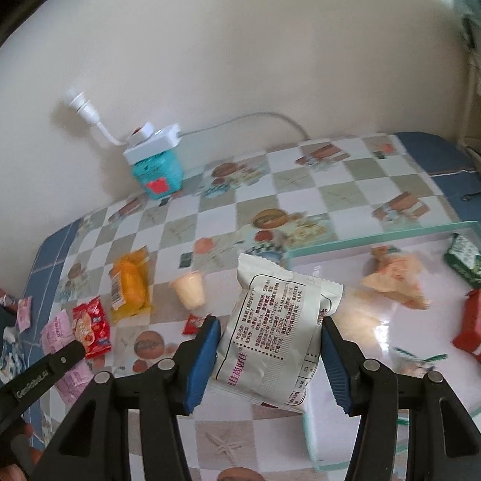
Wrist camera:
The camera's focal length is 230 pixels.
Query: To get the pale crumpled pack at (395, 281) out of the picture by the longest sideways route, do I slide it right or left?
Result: left
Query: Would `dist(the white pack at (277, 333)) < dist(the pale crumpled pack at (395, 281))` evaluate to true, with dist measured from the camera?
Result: yes
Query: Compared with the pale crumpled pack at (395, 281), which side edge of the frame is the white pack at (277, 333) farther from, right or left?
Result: right
